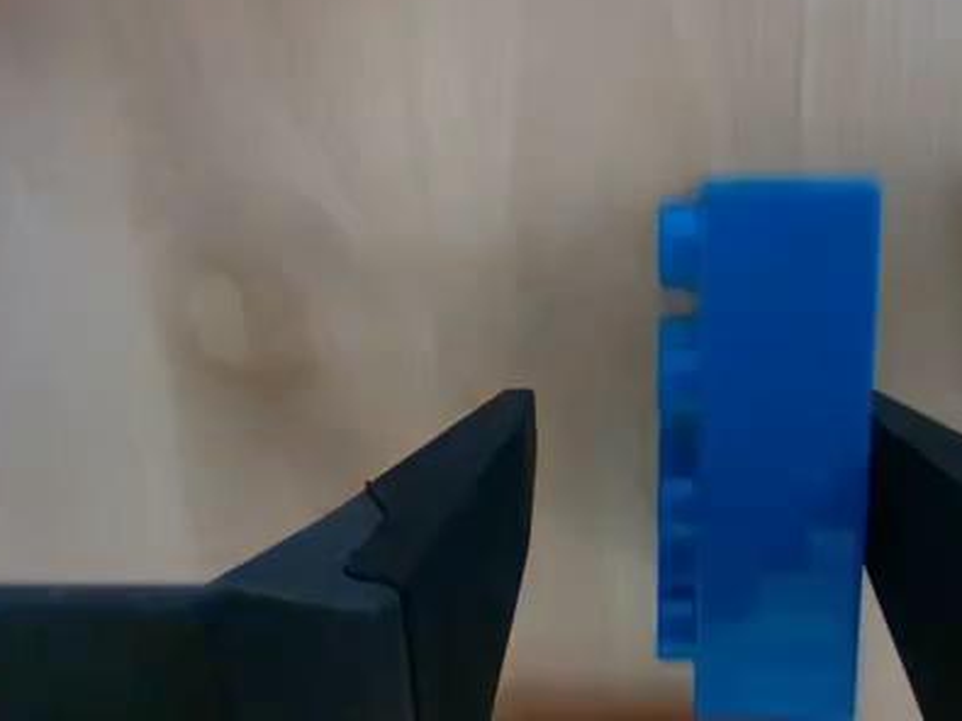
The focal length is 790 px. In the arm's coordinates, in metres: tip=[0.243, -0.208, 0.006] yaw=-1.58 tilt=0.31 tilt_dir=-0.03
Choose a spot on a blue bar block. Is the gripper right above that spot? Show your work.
Blue bar block: at (770, 456)
Going straight down, the gripper lands at: (674, 425)
Gap right in the image ~ 0.009 m
Gap up in the image ~ 0.000 m
Image right, in the arm's axes = (cos(yaw), sin(yaw)) = (cos(-1.58), sin(-1.58)) = (-0.009, -1.000)
Image up, in the arm's axes = (-sin(yaw), cos(yaw)) = (1.000, -0.009)
Move = gap right * image right + gap up * image up = 0.009 * (-0.009, -1.000) + 0.000 * (1.000, -0.009) = (0.000, -0.009) m
New position = tip + move = (0.243, -0.208) + (0.000, -0.009) = (0.243, -0.217) m
Length of the move = sqrt(0.000**2 + (-0.009)**2) = 0.009 m
Lined up (within 0.02 m)? 0.009 < 0.02, so yes
